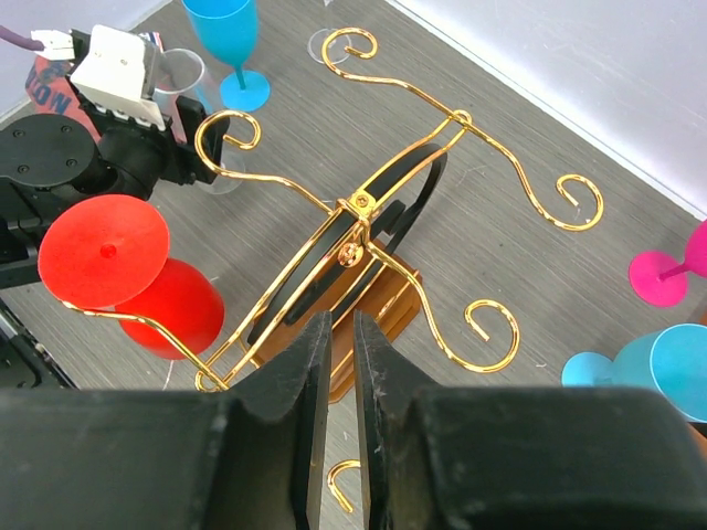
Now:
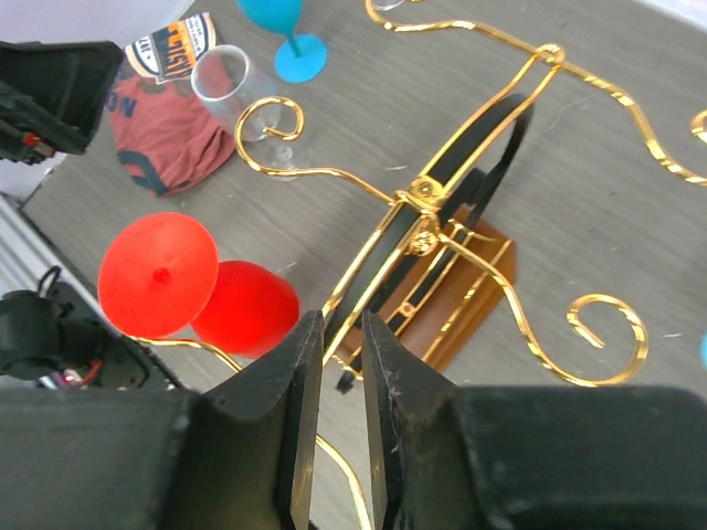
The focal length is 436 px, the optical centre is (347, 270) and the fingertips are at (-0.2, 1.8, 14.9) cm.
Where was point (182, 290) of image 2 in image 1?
[129, 267]
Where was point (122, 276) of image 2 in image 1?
[67, 248]
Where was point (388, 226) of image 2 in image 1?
[322, 235]
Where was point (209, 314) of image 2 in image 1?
[146, 299]
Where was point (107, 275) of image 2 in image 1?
[51, 245]
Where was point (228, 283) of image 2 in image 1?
[165, 276]
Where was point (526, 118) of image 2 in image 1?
[439, 168]
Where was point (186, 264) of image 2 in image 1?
[136, 244]
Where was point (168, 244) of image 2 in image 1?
[119, 223]
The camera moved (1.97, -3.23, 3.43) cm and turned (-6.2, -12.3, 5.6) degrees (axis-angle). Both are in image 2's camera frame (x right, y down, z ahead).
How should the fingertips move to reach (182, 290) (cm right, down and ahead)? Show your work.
Match in image 1: (129, 267)
Lens distortion: small
Corrected for the turn = (129, 267) rotated by (6.2, 12.3, -5.6) degrees = (234, 237)
Parallax in y = 237 - 290 = -53 px
Pixels from centre = 237 - 270 = -33 px
Depth = (focal length * move down - pixels from centre * move ahead) / parallax = (436 * (-3.23) - (-33) * 3.43) / (-53) = (-1408.28 - (-113.19)) / (-53) = -1295.09 / (-53) = 24.4 cm
Right of the camera = (x - centre x) * depth / focal length = (182 - 347) * 24.4 / 436 = -9.2 cm
Down from the camera = (y - centre y) * depth / focal length = (290 - 270) * 24.4 / 436 = 1.1 cm
From the fingertips = (right, down, depth) - fingertips = (-9.2, 1.1, 24.4) - (-0.2, 1.8, 14.9) = (-9.0, -0.7, 9.5) cm
Between the fingers? no
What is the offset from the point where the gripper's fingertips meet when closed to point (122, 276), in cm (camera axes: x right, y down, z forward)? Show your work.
Match in image 1: (67, 248)
Lens distortion: small
Corrected for the turn = (67, 248) rotated by (6.2, 12.3, -5.6) degrees = (180, 226)
Parallax in x = 180 - 122 = 58 px
Pixels from centre = 180 - 347 = -167 px
Depth = (focal length * move right - pixels from centre * move ahead) / parallax = (436 * 1.97 - (-167) * 3.43) / 58 = (858.92 - (-572.81)) / 58 = 1431.73 / 58 = 24.7 cm
Right of the camera: about -12.9 cm
Down from the camera: about 0.4 cm
From the fingertips = (right, down, depth) - fingertips = (-12.9, 0.4, 24.7) - (-0.2, 1.8, 14.9) = (-12.7, -1.4, 9.8) cm
Between the fingers? no
